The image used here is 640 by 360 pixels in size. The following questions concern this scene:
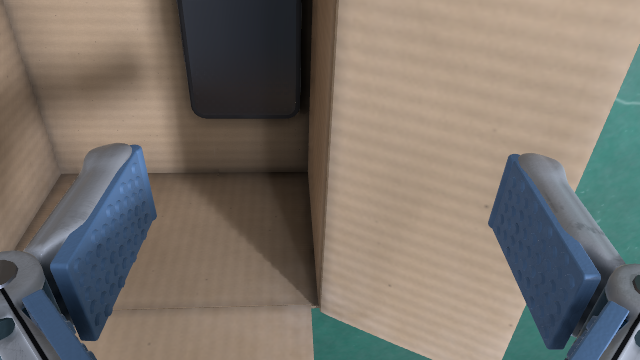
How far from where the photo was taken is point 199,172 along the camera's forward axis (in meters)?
0.384

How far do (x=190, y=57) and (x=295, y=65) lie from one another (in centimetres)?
6.8

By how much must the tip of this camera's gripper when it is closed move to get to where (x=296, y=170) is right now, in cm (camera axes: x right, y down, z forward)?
(-2.0, -0.9, 25.3)

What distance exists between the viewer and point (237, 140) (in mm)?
369

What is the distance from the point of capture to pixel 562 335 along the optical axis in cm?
10.5

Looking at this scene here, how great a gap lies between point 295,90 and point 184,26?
8.2 cm

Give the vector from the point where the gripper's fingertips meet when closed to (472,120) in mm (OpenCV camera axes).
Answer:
(54, -23, 41)

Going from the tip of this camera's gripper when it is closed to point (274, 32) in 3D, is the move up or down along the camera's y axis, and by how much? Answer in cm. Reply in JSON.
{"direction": "up", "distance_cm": 9.5}

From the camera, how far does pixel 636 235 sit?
1760 mm

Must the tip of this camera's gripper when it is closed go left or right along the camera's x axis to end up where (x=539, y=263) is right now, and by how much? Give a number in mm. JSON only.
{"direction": "right", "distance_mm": 49}

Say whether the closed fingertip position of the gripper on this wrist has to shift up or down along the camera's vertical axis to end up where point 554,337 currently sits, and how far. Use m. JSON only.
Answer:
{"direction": "down", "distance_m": 0.033}

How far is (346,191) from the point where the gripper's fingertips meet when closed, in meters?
0.086

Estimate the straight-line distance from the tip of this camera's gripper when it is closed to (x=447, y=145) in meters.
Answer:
0.071

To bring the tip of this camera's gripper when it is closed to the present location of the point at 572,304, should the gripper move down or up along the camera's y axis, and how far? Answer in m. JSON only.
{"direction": "down", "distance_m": 0.024}

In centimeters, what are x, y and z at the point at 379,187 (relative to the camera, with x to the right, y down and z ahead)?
(2.6, 0.3, 21.2)

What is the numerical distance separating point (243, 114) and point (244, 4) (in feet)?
0.249

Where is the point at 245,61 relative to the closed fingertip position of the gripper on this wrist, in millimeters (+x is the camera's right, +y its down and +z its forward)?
(-50, -79, 183)

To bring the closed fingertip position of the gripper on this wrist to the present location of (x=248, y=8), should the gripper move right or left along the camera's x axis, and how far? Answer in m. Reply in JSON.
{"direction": "left", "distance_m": 0.045}

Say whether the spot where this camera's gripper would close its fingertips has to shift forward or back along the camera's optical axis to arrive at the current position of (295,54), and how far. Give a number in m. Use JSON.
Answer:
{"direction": "forward", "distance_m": 0.183}

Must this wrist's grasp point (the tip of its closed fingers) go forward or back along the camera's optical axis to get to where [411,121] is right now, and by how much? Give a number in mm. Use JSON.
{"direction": "forward", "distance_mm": 52}
